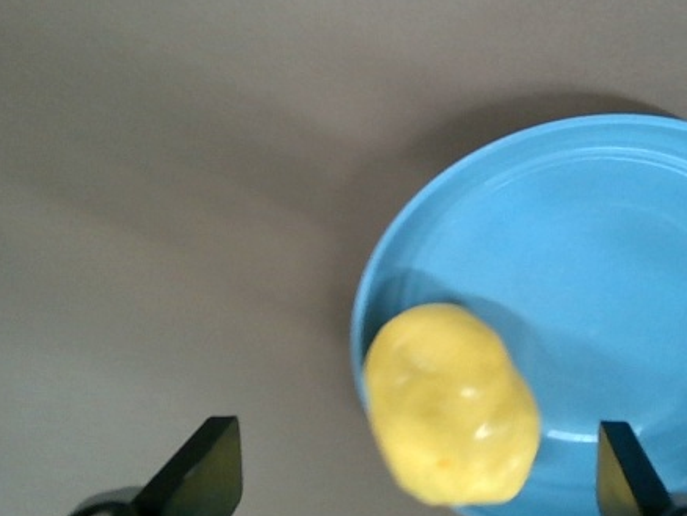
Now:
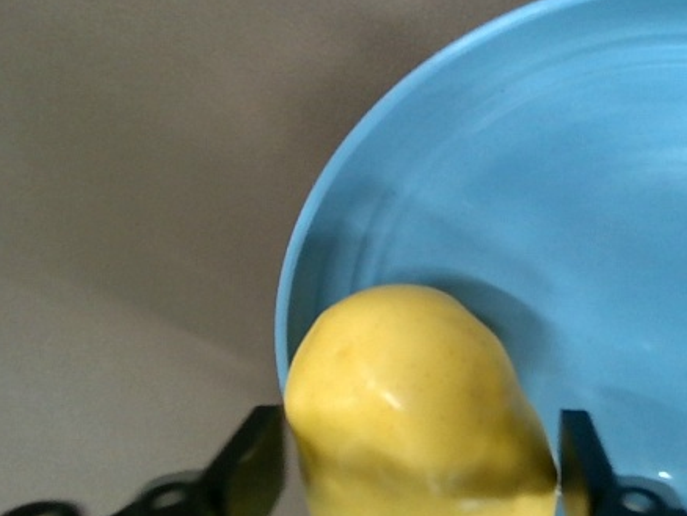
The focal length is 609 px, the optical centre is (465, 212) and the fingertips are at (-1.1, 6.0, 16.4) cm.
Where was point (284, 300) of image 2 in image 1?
[358, 317]
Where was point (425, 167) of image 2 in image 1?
[444, 227]
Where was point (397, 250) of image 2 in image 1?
[427, 279]
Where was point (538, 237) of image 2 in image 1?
[519, 267]
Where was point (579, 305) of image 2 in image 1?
[547, 309]
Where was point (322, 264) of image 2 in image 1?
[380, 292]
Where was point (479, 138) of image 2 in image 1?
[479, 207]
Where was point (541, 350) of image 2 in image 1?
[524, 339]
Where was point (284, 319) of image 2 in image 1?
[359, 328]
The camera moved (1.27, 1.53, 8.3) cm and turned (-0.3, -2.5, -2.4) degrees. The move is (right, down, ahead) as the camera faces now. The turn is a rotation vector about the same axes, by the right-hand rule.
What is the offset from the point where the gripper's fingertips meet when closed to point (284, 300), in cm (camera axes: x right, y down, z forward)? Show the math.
In image 1: (358, 317)
Lens distortion: small
With the camera's turn undone = (358, 317) rotated by (0.3, 2.5, 2.4) degrees = (381, 309)
Shift in x = 381 - 284 = 97 px
Pixels from centre = 381 - 465 = -84 px
Depth = (focal length * move right - pixels from centre * move ahead) / shift = (609 * 1.27 - (-84) * 8.3) / 97 = (773.43 - (-697.2)) / 97 = 1470.63 / 97 = 15.2 cm
Right of the camera = (x - centre x) * depth / focal length = (284 - 465) * 15.2 / 609 = -4.5 cm
Down from the camera = (y - centre y) * depth / focal length = (300 - 212) * 15.2 / 609 = 2.2 cm
Offset = (right, down, depth) - fingertips = (-4.5, 2.2, 15.2) - (-1.1, 6.0, 16.4) = (-3.4, -3.8, -1.2) cm
Between the fingers? no
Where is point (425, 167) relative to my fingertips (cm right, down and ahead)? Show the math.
In image 1: (444, 227)
Lens distortion: small
With the camera's turn undone = (444, 227) rotated by (0.3, 2.5, 2.4) degrees = (470, 223)
Shift in y = 223 - 167 = 56 px
Pixels from centre = 223 - 212 = 11 px
Depth = (focal length * move down - pixels from centre * move ahead) / shift = (609 * 1.53 - 11 * 8.3) / 56 = (931.77 - 91.3) / 56 = 840.47 / 56 = 15.0 cm
Right of the camera = (x - centre x) * depth / focal length = (425 - 465) * 15.0 / 609 = -1.0 cm
Down from the camera = (y - centre y) * depth / focal length = (167 - 212) * 15.0 / 609 = -1.1 cm
Offset = (right, down, depth) - fingertips = (-1.0, -1.1, 15.0) - (-1.1, 6.0, 16.4) = (0.1, -7.1, -1.4) cm
Between the fingers? no
